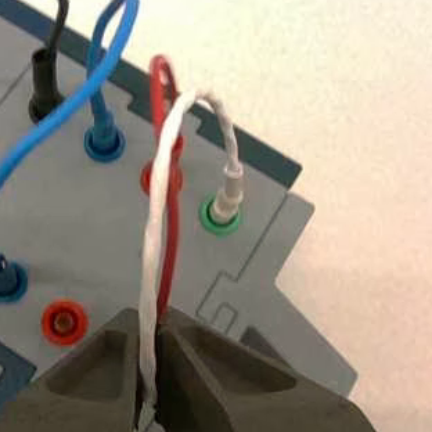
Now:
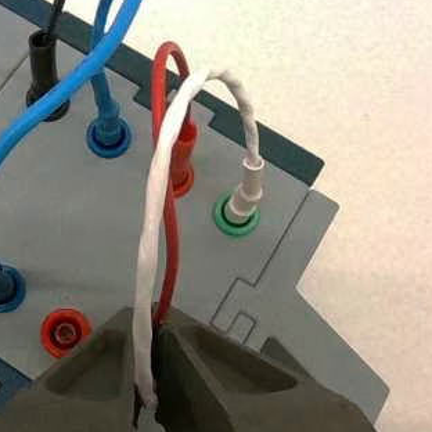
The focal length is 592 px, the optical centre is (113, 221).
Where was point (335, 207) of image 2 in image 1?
[312, 208]
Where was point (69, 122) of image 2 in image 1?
[67, 129]
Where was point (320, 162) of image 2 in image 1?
[298, 167]
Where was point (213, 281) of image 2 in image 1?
[199, 276]
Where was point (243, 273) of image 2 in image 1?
[225, 268]
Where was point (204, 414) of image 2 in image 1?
on the gripper
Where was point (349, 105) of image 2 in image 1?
[333, 110]
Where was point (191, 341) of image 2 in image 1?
on the gripper
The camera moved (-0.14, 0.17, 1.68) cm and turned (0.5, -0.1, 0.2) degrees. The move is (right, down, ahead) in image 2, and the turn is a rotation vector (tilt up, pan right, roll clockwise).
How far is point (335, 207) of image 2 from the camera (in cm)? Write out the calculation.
Match in image 1: (312, 208)
Lens distortion: small
Corrected for the turn = (312, 208) rotated by (-0.5, 0.1, -0.2) degrees = (313, 212)
Parallax in x = 313 - 335 = -22 px
Pixels from centre = 313 - 113 = 200 px
Depth = (focal length · move right - pixels from centre · move ahead) / parallax = (592 · (-0.14) - 200 · 1.68) / (-22) = (-82.88 - 336) / (-22) = -418.88 / (-22) = 19.0 cm
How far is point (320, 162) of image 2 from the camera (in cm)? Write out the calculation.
Match in image 1: (298, 167)
Lens distortion: small
Corrected for the turn = (298, 167) rotated by (-0.5, 0.1, -0.2) degrees = (299, 172)
Parallax in x = 299 - 320 = -21 px
Pixels from centre = 299 - 113 = 186 px
Depth = (focal length · move right - pixels from centre · move ahead) / parallax = (592 · (-0.14) - 186 · 1.68) / (-21) = (-82.88 - 312.48) / (-21) = -395.36 / (-21) = 18.8 cm
